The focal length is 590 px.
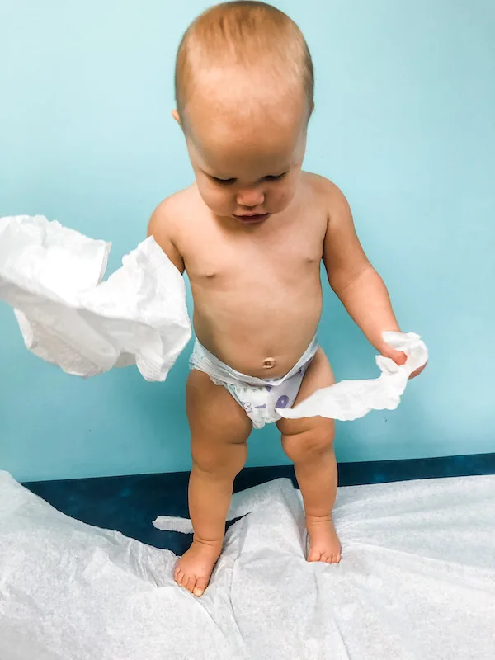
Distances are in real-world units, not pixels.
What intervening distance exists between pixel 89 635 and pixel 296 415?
1.20ft

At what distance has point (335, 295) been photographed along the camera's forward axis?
3.07 feet

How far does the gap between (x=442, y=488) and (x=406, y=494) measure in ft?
0.20

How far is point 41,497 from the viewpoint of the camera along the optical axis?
3.19 feet

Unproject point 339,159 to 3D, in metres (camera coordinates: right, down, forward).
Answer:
(0.14, -0.25, 0.87)

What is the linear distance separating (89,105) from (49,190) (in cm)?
13

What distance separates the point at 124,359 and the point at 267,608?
0.38 m

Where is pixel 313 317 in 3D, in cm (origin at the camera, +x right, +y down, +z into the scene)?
(8, -2, 70)

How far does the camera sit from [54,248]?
578mm

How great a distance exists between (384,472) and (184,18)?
0.78m

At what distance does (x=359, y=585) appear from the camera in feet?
2.54

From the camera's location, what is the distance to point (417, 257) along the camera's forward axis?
0.94 m

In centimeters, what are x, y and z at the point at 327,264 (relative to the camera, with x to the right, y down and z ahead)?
(10, -8, 73)

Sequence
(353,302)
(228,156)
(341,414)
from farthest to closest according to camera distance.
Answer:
(353,302) > (341,414) > (228,156)

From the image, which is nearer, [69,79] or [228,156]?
[228,156]

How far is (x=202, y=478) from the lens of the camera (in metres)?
0.79

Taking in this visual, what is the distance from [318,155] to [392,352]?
352 millimetres

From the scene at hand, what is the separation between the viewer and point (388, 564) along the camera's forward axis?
0.80m

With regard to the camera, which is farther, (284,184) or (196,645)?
(196,645)

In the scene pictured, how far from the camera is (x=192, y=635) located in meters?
0.71

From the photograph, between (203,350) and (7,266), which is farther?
(203,350)

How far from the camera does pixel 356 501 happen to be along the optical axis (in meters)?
0.93

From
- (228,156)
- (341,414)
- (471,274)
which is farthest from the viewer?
(471,274)
